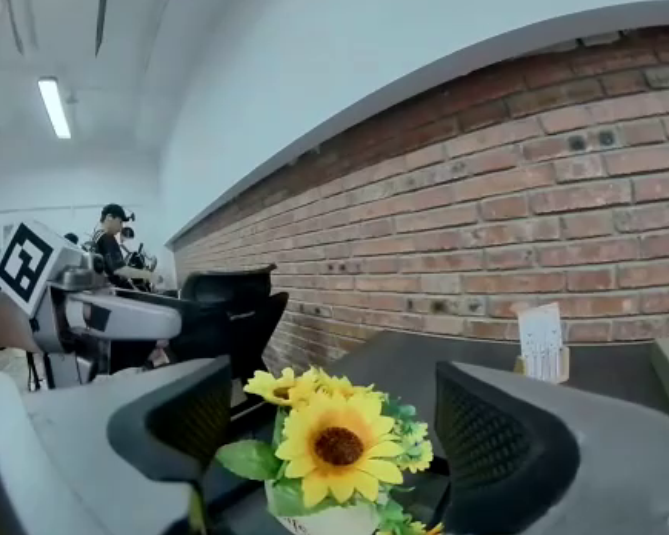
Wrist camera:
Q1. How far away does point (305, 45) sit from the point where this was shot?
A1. 603 millimeters

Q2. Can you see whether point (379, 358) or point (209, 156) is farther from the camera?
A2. Point (209, 156)

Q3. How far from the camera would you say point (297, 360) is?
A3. 1127 millimeters

